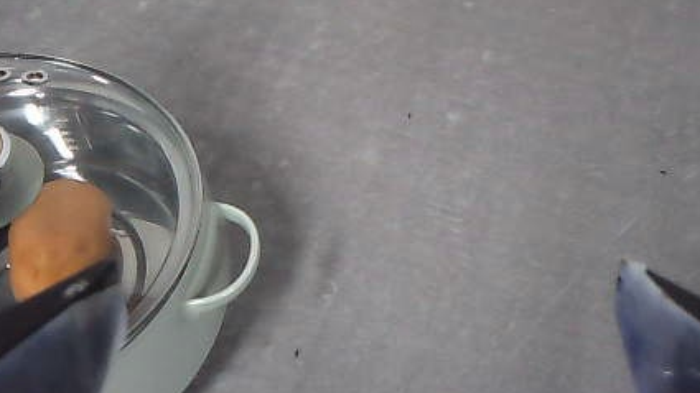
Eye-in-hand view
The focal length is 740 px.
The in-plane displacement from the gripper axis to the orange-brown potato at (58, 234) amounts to 19.4 centimetres to the left and 15.4 centimetres down.
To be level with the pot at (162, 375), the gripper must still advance 25.3 centimetres.
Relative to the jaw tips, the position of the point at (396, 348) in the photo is lower.
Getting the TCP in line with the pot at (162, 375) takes 12.5 centimetres to the left and 22.7 centimetres down.
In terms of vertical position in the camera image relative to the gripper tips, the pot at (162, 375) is further down.
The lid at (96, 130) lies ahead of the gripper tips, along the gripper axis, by 36.9 centimetres.
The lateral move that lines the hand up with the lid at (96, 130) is 19.0 centimetres to the left.
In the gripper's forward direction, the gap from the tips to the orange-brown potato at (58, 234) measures 29.6 centimetres.
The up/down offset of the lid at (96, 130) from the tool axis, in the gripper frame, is 11.2 centimetres down.
